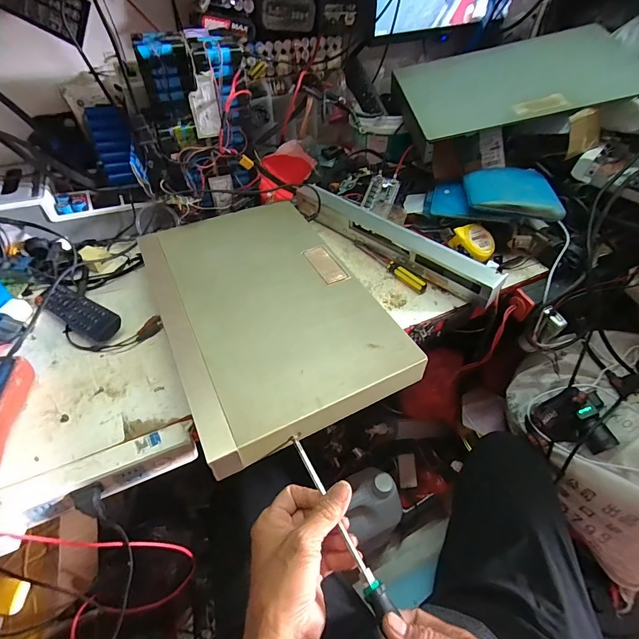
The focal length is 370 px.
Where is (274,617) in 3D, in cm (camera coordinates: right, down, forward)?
(-3.4, 23.0, 28.8)

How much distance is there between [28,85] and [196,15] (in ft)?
0.986

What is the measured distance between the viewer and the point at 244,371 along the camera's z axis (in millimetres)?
432

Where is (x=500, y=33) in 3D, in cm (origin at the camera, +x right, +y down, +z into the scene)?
(40.4, -63.7, 80.2)

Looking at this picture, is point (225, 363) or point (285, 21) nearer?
point (225, 363)

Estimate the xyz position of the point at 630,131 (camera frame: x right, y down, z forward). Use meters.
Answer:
(0.618, -0.372, 0.709)

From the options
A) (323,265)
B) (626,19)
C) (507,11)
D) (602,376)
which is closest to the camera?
(323,265)

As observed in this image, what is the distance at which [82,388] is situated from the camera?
47.2 cm

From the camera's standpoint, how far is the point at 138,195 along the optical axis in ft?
2.106

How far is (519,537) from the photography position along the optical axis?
0.490m

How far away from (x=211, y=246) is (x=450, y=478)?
2.271 ft

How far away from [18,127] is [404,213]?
0.674 m

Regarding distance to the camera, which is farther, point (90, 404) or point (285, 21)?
point (285, 21)

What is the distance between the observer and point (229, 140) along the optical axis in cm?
59.5

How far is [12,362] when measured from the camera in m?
0.454

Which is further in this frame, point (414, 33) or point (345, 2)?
point (414, 33)

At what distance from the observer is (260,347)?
0.456 metres

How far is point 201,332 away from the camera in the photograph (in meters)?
0.467

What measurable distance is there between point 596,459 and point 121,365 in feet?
2.374

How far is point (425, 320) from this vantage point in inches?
21.40

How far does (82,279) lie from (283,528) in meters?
0.493

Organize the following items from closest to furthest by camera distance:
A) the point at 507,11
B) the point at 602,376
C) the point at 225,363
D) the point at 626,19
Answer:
the point at 225,363, the point at 602,376, the point at 626,19, the point at 507,11

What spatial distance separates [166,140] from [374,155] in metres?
0.407
